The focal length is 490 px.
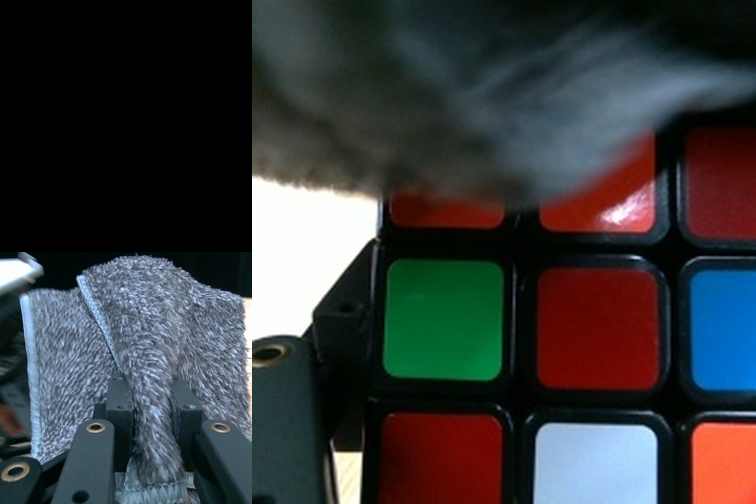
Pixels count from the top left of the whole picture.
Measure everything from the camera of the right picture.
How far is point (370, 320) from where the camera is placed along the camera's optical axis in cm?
7.4

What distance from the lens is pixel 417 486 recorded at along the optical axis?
0.223 ft

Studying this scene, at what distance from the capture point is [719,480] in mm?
65

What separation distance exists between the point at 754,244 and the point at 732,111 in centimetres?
2.1

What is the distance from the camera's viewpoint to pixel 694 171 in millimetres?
73

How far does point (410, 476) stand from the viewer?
0.068 m

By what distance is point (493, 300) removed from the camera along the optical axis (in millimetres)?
72

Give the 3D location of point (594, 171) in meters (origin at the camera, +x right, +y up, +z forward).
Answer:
(0.014, 0.012, 0.073)

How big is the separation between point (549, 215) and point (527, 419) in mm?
30

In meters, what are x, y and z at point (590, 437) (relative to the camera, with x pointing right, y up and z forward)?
(0.012, -0.026, 0.067)

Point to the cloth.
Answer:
(489, 86)

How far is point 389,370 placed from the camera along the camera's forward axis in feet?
0.232

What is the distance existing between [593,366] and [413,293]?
1.11 inches

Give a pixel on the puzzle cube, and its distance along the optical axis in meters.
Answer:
(599, 326), 0.070 meters

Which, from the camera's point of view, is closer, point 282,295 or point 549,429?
point 549,429

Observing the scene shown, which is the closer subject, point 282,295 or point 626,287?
point 626,287

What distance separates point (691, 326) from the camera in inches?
2.73

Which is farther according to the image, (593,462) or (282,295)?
(282,295)
